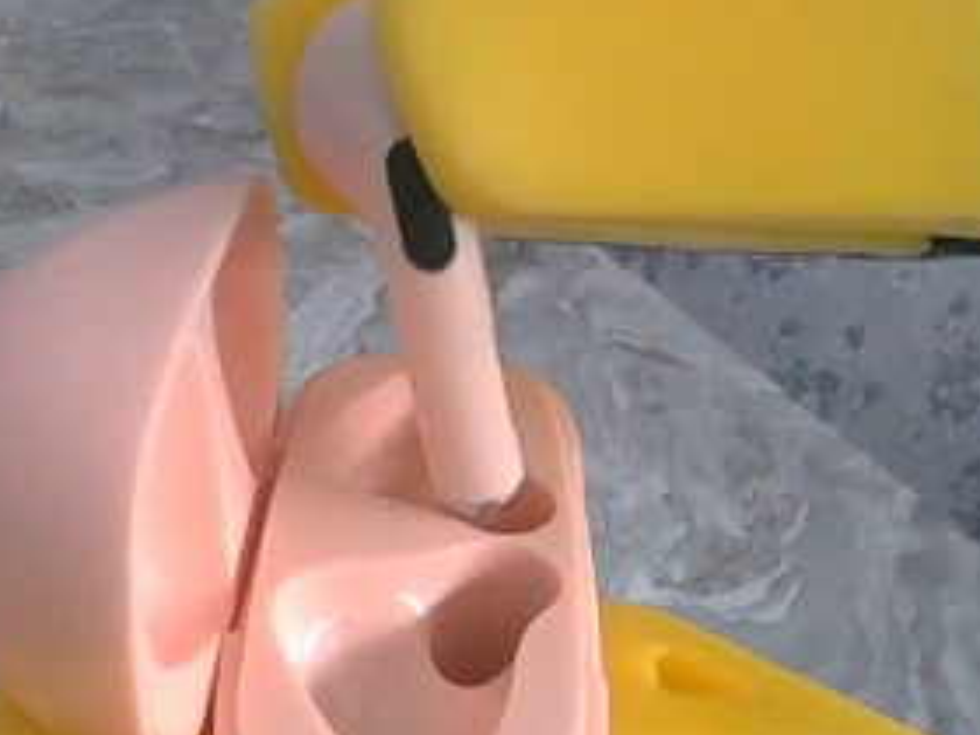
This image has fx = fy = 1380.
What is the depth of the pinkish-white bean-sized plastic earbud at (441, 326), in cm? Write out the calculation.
Real size ≈ 3.2 cm
Edges: (327, 19), (507, 501)
Size in the image = √((507 - 327)² + (501 - 19)²) = 515 px
Depth = focal length · real size / size in the image = 1380 · 3.2 / 515 = 8.6 cm
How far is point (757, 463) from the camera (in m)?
0.59
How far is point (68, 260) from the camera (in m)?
0.08
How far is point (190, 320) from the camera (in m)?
0.07
